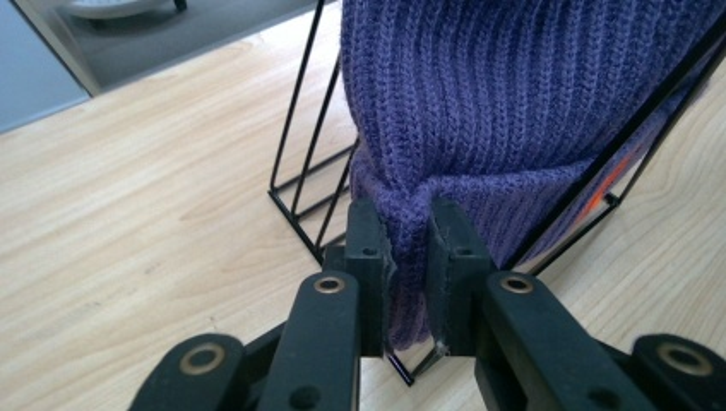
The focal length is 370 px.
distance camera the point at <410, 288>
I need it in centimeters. 9.6 cm.
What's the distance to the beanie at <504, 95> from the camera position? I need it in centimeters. 8.8 cm from the camera.
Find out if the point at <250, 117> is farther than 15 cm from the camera Yes
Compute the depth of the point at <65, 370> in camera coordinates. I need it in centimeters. Looks like 20.5 cm.
